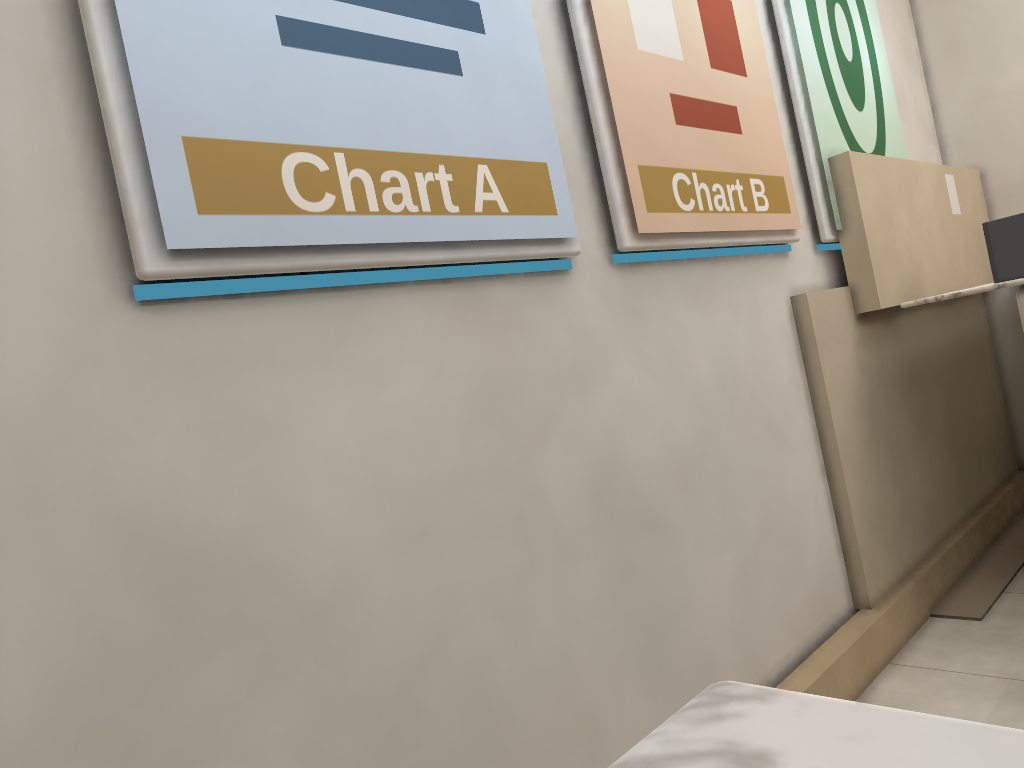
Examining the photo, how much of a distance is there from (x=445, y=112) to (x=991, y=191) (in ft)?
9.645

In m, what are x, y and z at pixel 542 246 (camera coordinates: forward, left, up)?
(1.419, -0.057, 0.259)

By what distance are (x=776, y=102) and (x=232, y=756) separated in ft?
7.245

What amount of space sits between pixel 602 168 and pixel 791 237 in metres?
0.795

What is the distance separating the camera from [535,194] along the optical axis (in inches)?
55.02

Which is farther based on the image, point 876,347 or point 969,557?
point 969,557

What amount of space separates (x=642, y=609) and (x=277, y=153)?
1099 mm

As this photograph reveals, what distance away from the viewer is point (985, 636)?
6.963 feet

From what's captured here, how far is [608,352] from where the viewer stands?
62.28 inches

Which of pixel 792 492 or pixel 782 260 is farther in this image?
pixel 782 260

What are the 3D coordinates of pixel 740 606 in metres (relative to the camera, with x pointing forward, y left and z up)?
(1.786, -0.541, -0.527)

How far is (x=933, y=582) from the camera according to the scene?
237.8 centimetres

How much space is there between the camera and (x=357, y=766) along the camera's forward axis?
1073mm

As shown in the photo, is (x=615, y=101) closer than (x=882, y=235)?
Yes

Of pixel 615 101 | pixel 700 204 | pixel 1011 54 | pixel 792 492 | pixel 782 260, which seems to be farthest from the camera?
pixel 1011 54

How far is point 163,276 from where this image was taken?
3.093 feet

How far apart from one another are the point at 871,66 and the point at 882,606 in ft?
6.151

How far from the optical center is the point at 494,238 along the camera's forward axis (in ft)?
4.298

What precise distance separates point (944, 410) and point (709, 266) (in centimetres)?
145.9

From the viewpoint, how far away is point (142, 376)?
94.9 cm

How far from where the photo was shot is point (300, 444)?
42.58 inches

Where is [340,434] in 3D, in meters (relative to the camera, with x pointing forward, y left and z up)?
(1.127, 0.256, -0.075)

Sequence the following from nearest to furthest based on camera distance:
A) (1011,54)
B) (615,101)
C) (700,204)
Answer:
1. (615,101)
2. (700,204)
3. (1011,54)
